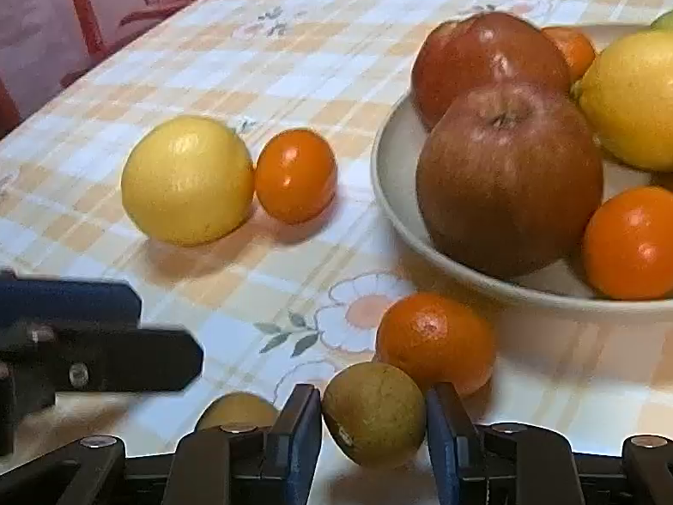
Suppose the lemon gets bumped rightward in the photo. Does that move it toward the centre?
yes
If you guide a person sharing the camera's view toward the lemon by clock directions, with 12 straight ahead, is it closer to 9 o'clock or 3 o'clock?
9 o'clock
